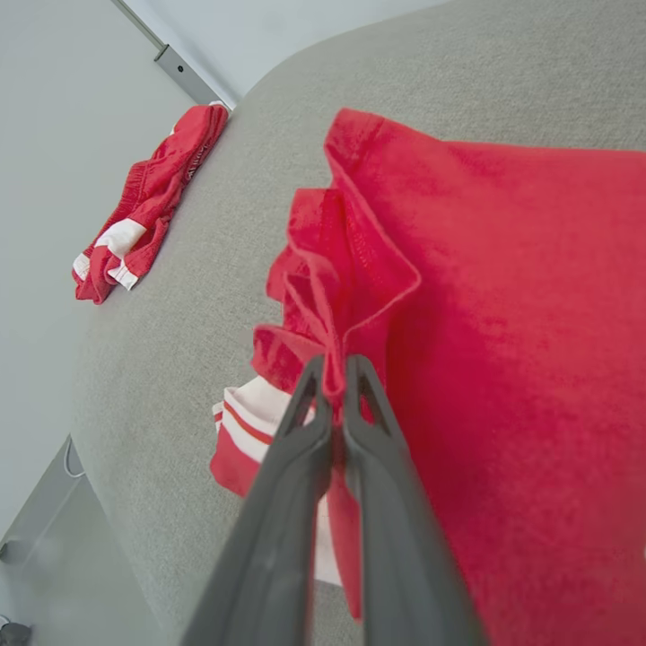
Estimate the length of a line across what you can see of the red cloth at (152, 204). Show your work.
Real size ≈ 5.8 cm
Endpoints: (123, 186), (172, 216)
Apparent size = √((172 - 123)² + (216 - 186)²) = 57 px
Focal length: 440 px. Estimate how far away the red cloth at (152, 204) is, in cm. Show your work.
Depth = focal length × real size / apparent size = 440 × 5.8 / 57 = 44.8 cm
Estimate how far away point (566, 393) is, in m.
0.14
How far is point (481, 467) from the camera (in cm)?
14.3
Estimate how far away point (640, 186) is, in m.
0.15
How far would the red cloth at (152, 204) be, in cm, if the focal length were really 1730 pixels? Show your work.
Depth = focal length × real size / apparent size = 1730 × 5.8 / 57 = 176.0 cm
